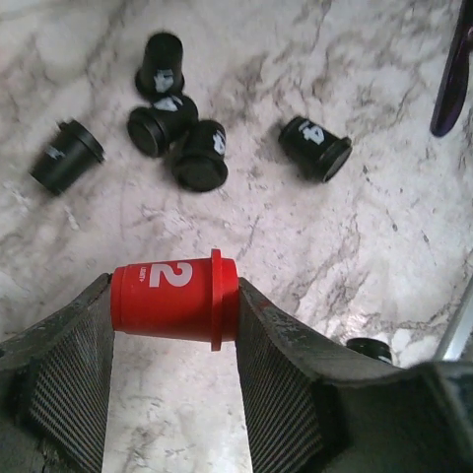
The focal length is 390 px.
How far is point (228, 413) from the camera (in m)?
0.221
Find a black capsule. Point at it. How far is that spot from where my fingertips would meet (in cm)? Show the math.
Where the fingertips would meet: at (164, 284), depth ~ 15.0 cm
Black capsule: at (75, 150), depth ~ 23.5 cm
Ahead = object depth - fingertip depth = 23.5 - 15.0 = 8.5 cm
Right of the fingertips ~ -5.8 cm
Down from the fingertips ~ -7.1 cm
Straight-line distance = sqrt(ahead**2 + right**2 + down**2) = sqrt(8.5**2 + (-5.8)**2 + (-7.1)**2) = 12.5 cm
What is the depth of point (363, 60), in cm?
31.7
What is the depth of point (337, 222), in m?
0.266
